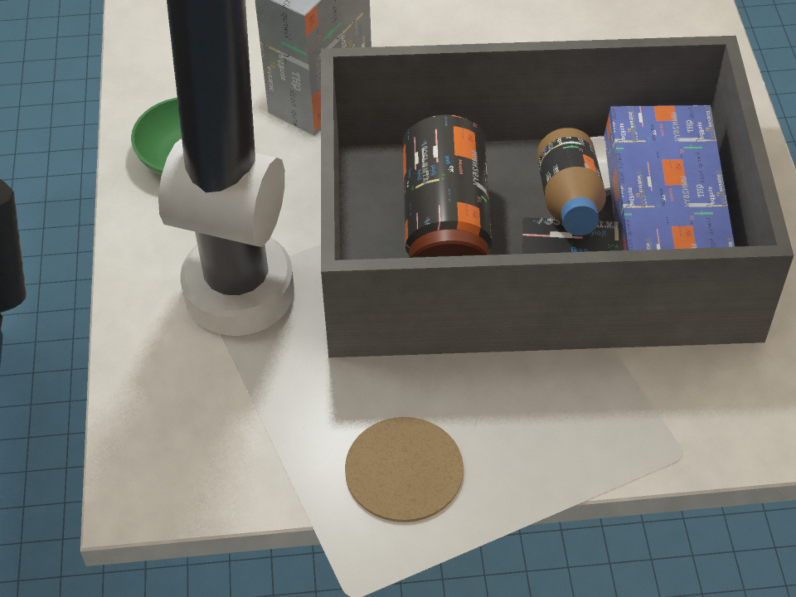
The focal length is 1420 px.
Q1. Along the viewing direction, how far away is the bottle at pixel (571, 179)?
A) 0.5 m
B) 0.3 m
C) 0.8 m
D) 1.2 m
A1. D)

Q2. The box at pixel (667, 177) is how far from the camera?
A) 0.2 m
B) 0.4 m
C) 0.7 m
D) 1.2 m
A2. D)

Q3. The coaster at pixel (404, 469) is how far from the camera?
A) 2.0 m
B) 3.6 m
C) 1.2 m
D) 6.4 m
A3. C)

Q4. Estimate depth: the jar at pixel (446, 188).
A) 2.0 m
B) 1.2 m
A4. B)

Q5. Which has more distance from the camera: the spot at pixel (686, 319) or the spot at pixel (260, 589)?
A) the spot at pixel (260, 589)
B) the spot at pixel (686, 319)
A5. A)

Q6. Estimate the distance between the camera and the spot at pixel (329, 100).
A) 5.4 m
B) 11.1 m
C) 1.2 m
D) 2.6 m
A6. C)

